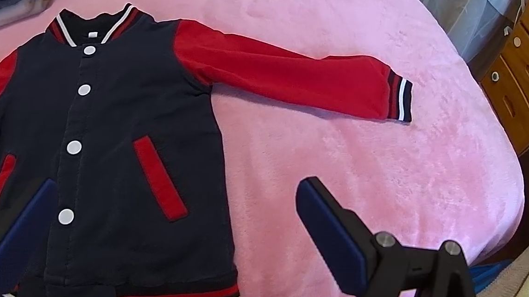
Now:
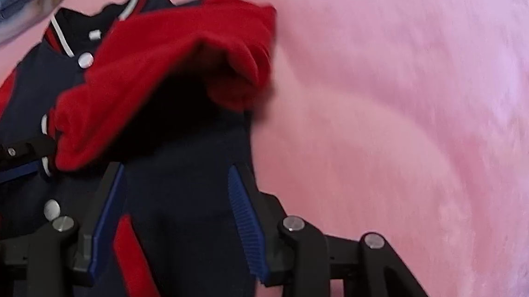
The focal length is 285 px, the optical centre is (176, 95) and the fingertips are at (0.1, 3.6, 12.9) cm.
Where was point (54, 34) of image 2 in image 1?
[58, 28]
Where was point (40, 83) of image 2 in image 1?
[46, 64]
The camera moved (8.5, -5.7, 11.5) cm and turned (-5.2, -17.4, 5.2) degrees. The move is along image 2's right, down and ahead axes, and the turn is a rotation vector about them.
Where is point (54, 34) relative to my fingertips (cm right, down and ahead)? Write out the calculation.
In image 1: (58, 28)
Lens distortion: significant, but it mostly cancels in the depth
With the camera's turn undone = (58, 28) rotated by (5.2, 17.4, -5.2) degrees = (143, 13)
Disparity in x = 143 - 54 = 89 px
Pixels from centre = 143 - 176 = -33 px
Depth = (focal length * move right - pixels from centre * move ahead) / disparity = (285 * 8.5 - (-33) * 11.5) / 89 = (2422.5 - (-379.5)) / 89 = 2802 / 89 = 31.5 cm
Right of the camera ~ -14.7 cm
Down from the camera ~ -7.3 cm
From the fingertips = (right, down, depth) - fingertips = (-14.7, -7.3, 31.5) - (0.1, 3.6, 12.9) = (-14.8, -10.9, 18.6) cm
Is that point where the fingertips would close? no
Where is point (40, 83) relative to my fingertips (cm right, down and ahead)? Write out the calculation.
In image 1: (46, 64)
Lens distortion: significant, but it mostly cancels in the depth
With the camera's turn undone = (46, 64) rotated by (5.2, 17.4, -5.2) degrees = (136, 48)
Disparity in x = 136 - 40 = 96 px
Pixels from centre = 136 - 176 = -40 px
Depth = (focal length * move right - pixels from centre * move ahead) / disparity = (285 * 8.5 - (-40) * 11.5) / 96 = (2422.5 - (-460)) / 96 = 2882.5 / 96 = 30.0 cm
Right of the camera ~ -15.6 cm
Down from the camera ~ -1.3 cm
From the fingertips = (right, down, depth) - fingertips = (-15.6, -1.3, 30.0) - (0.1, 3.6, 12.9) = (-15.7, -4.9, 17.1) cm
Is that point where the fingertips would close? no
